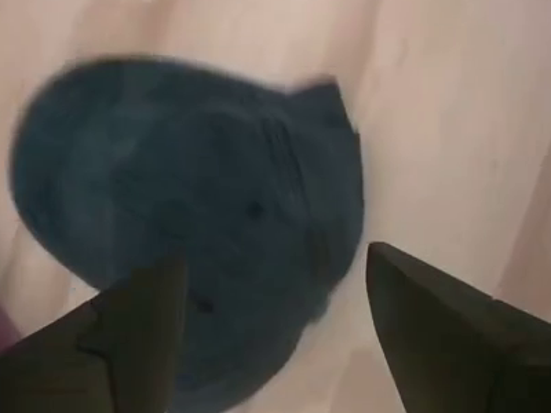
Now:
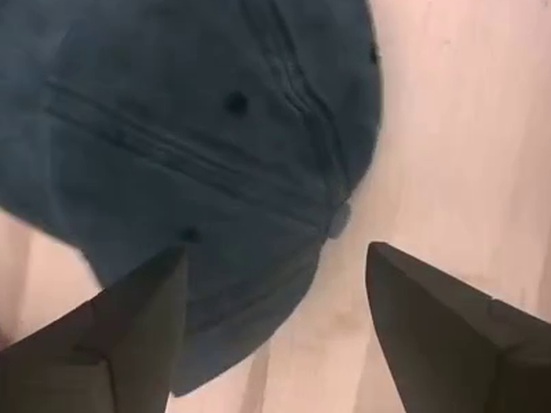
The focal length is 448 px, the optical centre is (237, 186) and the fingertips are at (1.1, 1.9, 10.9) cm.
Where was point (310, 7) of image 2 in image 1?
[319, 158]
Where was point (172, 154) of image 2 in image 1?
[203, 243]
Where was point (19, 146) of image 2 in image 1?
[87, 219]
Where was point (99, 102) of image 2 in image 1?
[153, 200]
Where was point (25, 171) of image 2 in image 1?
[88, 238]
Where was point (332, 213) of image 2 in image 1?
[315, 304]
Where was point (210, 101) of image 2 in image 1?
[236, 206]
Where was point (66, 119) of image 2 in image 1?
[127, 209]
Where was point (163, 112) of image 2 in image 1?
[200, 209]
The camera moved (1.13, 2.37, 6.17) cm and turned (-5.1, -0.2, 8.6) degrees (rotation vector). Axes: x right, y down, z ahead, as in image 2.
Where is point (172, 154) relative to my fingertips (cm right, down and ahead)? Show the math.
In image 1: (203, 243)
Lens distortion: small
Without the rotation = (203, 243) rotated by (5.1, 0.2, -8.6) degrees = (211, 207)
Shift in y = 207 − 154 = 53 px
Pixels from centre = 207 − 186 = 21 px
Depth = (focal length × move down − pixels from centre × move ahead) ÷ shift = (448 × 2.37 − 21 × 6.17) ÷ 53 = (1061.76 − 129.57) ÷ 53 = 932.19 ÷ 53 = 17.6 cm
Right of the camera = (x − centre x) × depth ÷ focal length = (172 − 237) × 17.6 ÷ 448 = -2.6 cm
Down from the camera = (y − centre y) × depth ÷ focal length = (154 − 186) × 17.6 ÷ 448 = -1.3 cm
Offset = (right, down, depth) − fingertips = (-2.6, -1.3, 17.6) − (1.1, 1.9, 10.9) = (-3.7, -3.2, 6.7) cm
Is that point where the fingertips would close? no
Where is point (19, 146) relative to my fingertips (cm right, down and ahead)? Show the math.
In image 1: (87, 219)
Lens distortion: small
Without the rotation = (87, 219) rotated by (5.1, 0.2, -8.6) degrees = (93, 201)
Shift in x = 93 − 19 = 74 px
Pixels from centre = 93 − 237 = -144 px
Depth = (focal length × move right − pixels from centre × move ahead) ÷ shift = (448 × 1.13 − (-144) × 6.17) ÷ 74 = (506.24 − (-888.48)) ÷ 74 = 1394.72 ÷ 74 = 18.8 cm
Right of the camera = (x − centre x) × depth ÷ focal length = (19 − 237) × 18.8 ÷ 448 = -9.1 cm
Down from the camera = (y − centre y) × depth ÷ focal length = (146 − 186) × 18.8 ÷ 448 = -1.7 cm
Offset = (right, down, depth) − fingertips = (-9.1, -1.7, 18.8) − (1.1, 1.9, 10.9) = (-10.2, -3.6, 7.9) cm
Is that point where the fingertips would close? no
